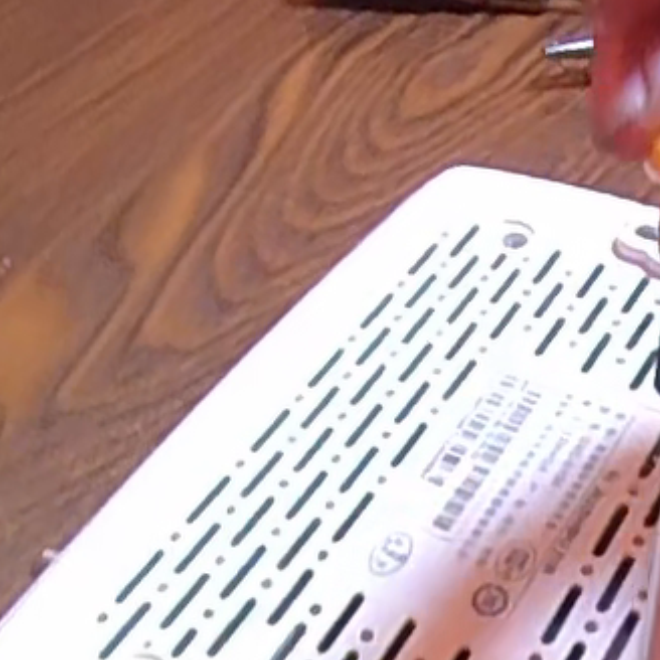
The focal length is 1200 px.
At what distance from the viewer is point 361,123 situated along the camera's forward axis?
35.0 centimetres

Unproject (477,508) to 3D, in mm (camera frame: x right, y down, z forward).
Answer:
(25, 31, 207)

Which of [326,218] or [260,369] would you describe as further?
[326,218]

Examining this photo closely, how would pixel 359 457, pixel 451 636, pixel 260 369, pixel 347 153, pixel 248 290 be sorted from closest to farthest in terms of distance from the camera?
1. pixel 451 636
2. pixel 359 457
3. pixel 260 369
4. pixel 248 290
5. pixel 347 153

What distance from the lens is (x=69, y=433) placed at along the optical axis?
0.275 m

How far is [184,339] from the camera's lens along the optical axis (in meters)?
0.293

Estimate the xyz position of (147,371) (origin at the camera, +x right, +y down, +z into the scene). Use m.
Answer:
(-0.042, 0.009, 0.285)

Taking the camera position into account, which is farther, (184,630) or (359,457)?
(359,457)

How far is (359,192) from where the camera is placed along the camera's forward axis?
1.072 feet

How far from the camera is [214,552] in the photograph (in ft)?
0.684

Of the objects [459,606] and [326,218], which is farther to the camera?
[326,218]

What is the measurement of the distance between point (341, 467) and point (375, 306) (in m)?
0.043

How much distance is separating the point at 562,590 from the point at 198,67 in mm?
233

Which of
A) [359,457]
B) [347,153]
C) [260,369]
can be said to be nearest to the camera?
[359,457]

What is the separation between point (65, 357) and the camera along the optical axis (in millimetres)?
291

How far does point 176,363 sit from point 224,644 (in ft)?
0.335

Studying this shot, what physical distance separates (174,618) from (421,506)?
1.76 inches

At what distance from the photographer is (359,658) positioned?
19.0cm

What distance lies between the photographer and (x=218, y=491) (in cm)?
21.8

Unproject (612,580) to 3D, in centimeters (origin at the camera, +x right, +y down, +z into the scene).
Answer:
(4.6, 4.0, 19.4)

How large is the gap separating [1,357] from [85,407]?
28 millimetres

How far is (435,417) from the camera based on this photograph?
8.79 inches

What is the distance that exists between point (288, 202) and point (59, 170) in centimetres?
6.9
